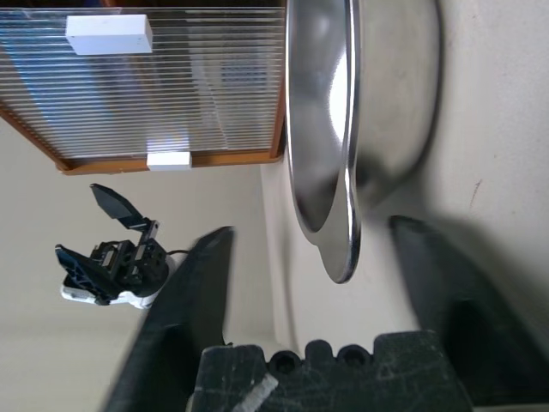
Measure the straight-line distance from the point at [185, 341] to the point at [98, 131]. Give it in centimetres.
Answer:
38.0 cm
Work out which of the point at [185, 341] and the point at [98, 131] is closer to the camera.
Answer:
the point at [185, 341]
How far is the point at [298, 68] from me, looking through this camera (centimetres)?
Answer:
21.2 cm
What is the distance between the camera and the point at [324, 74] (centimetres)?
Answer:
20.5 cm
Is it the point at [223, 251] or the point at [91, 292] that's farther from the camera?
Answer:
the point at [91, 292]
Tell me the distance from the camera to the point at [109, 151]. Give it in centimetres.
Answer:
43.2 cm
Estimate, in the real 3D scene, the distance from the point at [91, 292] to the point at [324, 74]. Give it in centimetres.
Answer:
32.9 cm
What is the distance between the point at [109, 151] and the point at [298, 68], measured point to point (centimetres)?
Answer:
31.5 cm
